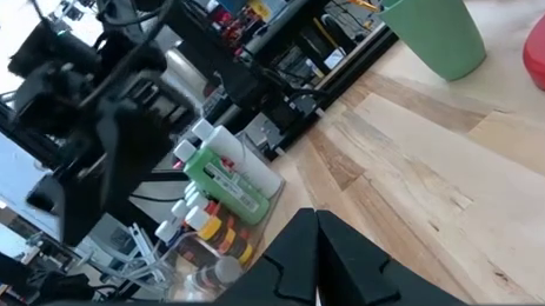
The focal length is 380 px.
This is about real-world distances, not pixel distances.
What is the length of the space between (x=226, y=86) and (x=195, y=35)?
9.9 cm

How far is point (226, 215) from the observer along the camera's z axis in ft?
1.91

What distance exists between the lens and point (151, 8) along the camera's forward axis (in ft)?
2.08

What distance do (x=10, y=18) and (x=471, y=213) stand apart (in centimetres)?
500.1

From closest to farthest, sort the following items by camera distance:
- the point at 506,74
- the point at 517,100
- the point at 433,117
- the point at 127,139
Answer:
the point at 127,139 → the point at 517,100 → the point at 506,74 → the point at 433,117

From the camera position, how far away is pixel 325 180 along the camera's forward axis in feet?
1.74

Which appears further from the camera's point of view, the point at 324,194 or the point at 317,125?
the point at 317,125

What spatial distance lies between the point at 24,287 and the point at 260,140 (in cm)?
57.3

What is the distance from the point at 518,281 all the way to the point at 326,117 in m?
0.50

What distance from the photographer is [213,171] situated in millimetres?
579

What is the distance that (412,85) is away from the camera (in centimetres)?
53.8

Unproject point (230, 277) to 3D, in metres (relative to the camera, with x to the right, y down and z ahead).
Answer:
(-0.057, 0.169, 0.521)

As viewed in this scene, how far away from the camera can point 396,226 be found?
355 millimetres

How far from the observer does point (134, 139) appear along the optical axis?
0.31m

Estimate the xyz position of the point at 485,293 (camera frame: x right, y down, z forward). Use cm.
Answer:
(13.9, 9.2, 24.3)

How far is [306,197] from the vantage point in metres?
0.54

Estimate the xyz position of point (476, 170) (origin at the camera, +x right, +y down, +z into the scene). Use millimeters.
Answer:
(178, 15, 329)

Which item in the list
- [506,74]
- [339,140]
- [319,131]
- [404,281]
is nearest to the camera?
[404,281]

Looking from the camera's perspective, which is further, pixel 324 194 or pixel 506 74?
pixel 324 194

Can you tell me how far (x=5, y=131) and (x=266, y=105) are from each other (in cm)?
49.4

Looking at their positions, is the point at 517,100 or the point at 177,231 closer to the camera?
the point at 517,100

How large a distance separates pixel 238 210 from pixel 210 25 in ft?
1.09

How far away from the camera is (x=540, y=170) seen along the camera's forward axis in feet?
0.91
